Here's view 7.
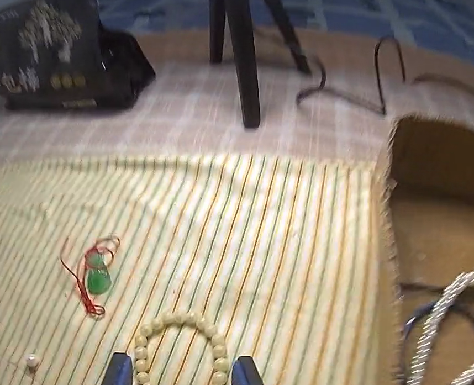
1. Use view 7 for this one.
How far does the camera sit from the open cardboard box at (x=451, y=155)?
20.4 centimetres
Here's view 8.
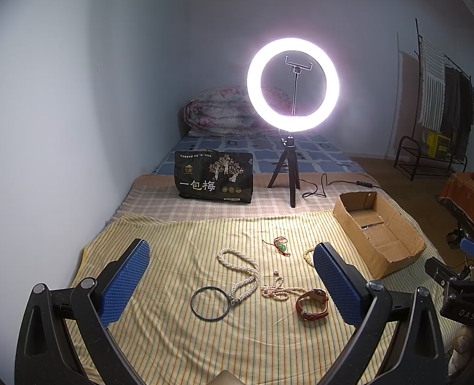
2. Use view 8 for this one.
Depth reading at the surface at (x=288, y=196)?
62.7 centimetres
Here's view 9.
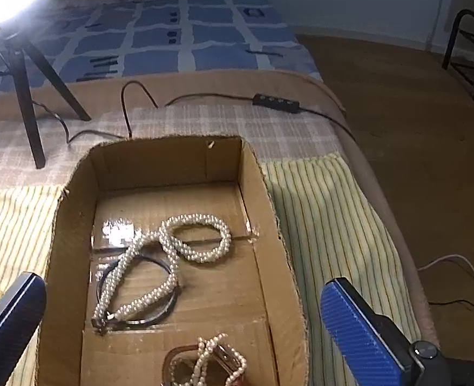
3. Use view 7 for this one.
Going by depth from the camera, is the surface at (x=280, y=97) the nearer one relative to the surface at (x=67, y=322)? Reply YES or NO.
NO
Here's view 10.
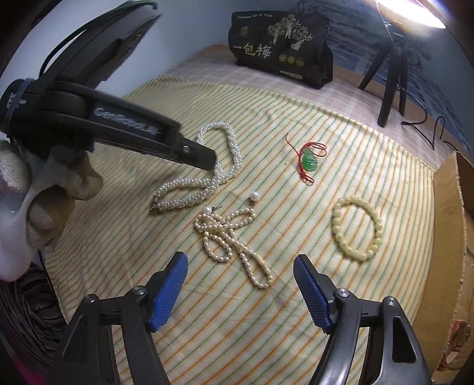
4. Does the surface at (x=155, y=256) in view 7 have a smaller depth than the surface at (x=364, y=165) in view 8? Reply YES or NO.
YES
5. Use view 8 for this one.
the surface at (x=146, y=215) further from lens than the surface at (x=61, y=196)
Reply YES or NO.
YES
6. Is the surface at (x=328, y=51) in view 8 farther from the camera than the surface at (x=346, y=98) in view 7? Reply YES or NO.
YES
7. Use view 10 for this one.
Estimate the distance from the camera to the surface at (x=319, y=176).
17.2 centimetres
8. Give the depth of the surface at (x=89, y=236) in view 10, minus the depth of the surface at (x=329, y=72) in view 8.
-24.1 centimetres
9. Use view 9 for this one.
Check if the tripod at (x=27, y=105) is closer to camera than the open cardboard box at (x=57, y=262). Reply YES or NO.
NO
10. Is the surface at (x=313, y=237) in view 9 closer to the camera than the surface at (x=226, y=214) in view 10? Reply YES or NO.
NO
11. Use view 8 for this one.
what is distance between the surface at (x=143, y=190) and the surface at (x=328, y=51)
190.3 centimetres
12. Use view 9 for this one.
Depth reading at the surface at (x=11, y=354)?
7.1 centimetres
